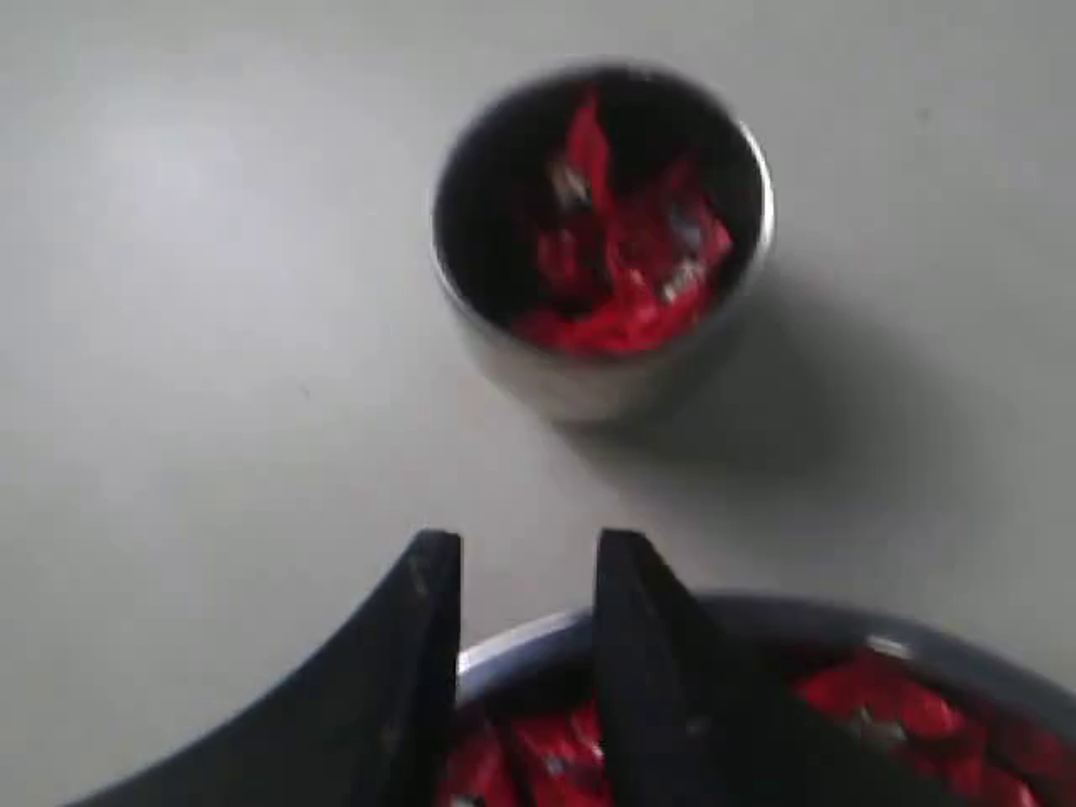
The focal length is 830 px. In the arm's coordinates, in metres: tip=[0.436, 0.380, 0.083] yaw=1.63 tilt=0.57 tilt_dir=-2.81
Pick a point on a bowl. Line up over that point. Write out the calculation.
Bowl: pixel (659, 118)
Going straight down, the gripper lands at: (587, 563)
Error right in the image ≈ 0.019 m
Error up in the image ≈ 0.091 m
Image right, in the arm's axes = (cos(yaw), sin(yaw)) = (cos(1.63), sin(1.63)) = (-0.059, 0.998)
Image up, in the arm's axes = (-sin(yaw), cos(yaw)) = (-0.998, -0.059)
Move = error right × image right + error up × image up = 0.019 × (-0.059, 0.998) + 0.091 × (-0.998, -0.059) = (-0.092, 0.014) m
Target = tip + move = (0.436, 0.380) + (-0.092, 0.014) = (0.344, 0.394) m
Distance to move = √((-0.092)² + 0.014²) = 0.093 m
Lined up before moving (within 0.02 m)? 0.093 ≥ 0.02, so no
